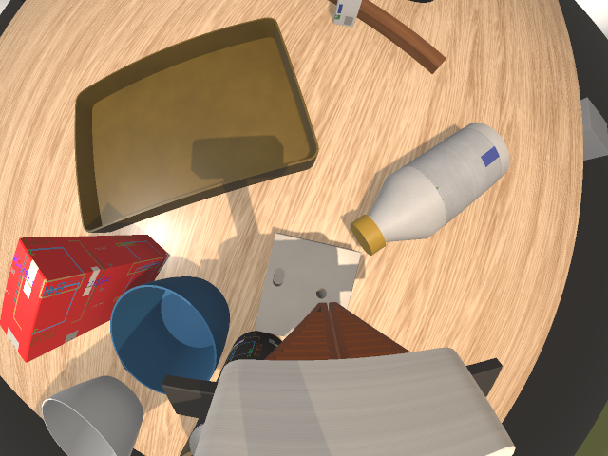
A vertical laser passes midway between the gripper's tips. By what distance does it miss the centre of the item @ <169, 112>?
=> 19 centimeters
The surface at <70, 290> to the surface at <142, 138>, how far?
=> 18 centimeters
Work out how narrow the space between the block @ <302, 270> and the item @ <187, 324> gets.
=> 2 centimeters
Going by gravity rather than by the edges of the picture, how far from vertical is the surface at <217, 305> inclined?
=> 5 degrees
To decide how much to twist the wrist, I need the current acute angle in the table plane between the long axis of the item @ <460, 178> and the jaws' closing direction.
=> 31 degrees
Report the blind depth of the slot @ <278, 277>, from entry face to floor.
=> 1 centimeter
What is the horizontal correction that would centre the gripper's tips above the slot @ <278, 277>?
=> 3 centimeters
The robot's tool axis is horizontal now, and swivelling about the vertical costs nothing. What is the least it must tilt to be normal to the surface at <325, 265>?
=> 90 degrees
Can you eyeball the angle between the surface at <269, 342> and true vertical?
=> 0 degrees
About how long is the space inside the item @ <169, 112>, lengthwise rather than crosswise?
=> 22 centimeters
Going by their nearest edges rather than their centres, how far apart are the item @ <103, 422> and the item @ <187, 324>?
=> 8 centimeters
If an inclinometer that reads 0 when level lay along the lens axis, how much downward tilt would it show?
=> 87 degrees
